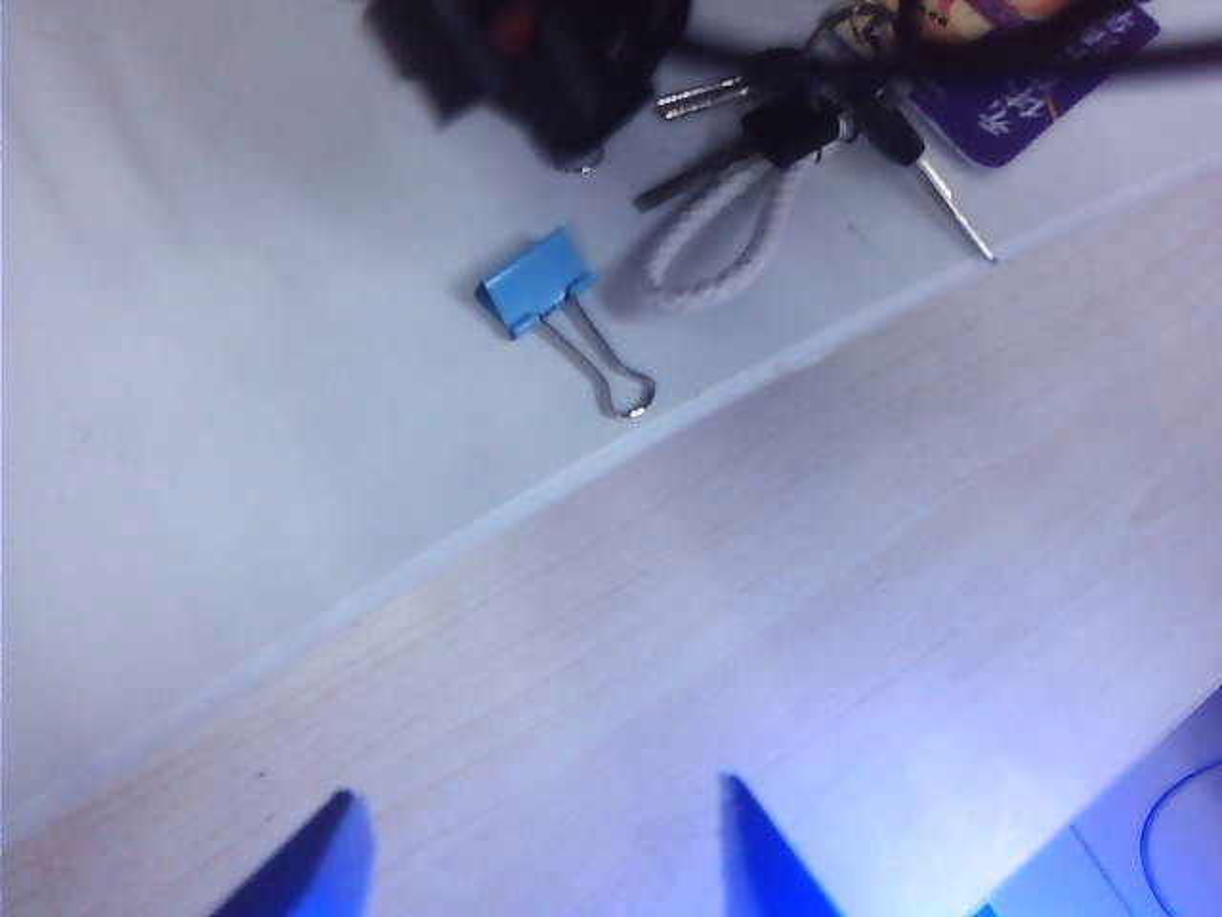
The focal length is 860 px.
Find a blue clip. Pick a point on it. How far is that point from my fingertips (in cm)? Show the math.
Where the fingertips would meet: at (542, 808), depth ~ 9.5 cm
Blue clip: at (548, 277), depth ~ 21.0 cm
Ahead = object depth - fingertip depth = 21.0 - 9.5 = 11.5 cm
Right of the fingertips ~ -1.0 cm
Down from the fingertips ~ -8.2 cm
Straight-line distance = sqrt(ahead**2 + right**2 + down**2) = sqrt(11.5**2 + (-1.0)**2 + (-8.2)**2) = 14.2 cm
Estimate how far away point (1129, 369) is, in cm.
31.8
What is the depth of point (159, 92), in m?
0.214
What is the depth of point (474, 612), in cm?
24.8
